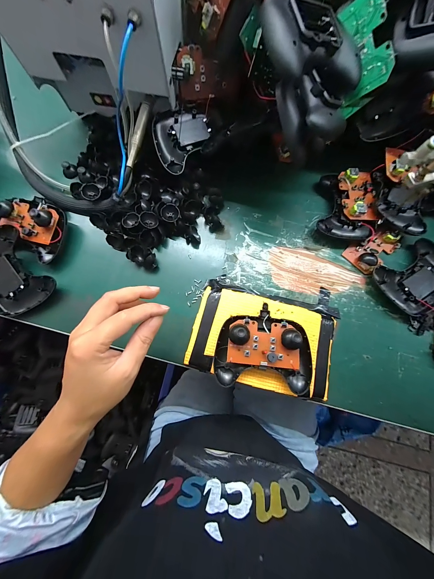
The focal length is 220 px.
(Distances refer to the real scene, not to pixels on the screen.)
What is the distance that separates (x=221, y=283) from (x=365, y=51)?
32.1 centimetres

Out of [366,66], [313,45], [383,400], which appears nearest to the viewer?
[313,45]

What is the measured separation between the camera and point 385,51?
0.241m

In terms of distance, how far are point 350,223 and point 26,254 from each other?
52.6 cm

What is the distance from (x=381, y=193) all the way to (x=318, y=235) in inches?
4.22

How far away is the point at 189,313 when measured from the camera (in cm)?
32.4

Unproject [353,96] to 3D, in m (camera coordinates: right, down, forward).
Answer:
(0.167, -0.237, 0.268)

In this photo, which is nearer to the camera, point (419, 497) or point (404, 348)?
point (404, 348)

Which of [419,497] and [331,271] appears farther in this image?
[419,497]

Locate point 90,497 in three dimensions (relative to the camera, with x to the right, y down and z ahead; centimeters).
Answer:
(-13.7, 22.6, 23.6)

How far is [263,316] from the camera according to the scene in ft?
0.974

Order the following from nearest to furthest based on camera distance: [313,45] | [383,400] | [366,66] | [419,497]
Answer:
[313,45]
[366,66]
[383,400]
[419,497]

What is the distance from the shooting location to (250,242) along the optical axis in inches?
13.95

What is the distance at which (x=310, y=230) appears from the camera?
36.2cm

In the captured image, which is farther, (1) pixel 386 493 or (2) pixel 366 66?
(1) pixel 386 493

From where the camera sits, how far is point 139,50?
25.2 centimetres

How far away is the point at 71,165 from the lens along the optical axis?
0.379m

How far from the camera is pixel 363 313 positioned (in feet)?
1.087

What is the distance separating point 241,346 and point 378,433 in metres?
1.133

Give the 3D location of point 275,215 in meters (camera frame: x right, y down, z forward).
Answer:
(0.100, -0.125, 0.370)

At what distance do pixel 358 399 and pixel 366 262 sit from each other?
0.201 m

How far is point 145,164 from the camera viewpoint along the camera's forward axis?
351mm

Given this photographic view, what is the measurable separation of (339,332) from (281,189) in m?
0.256
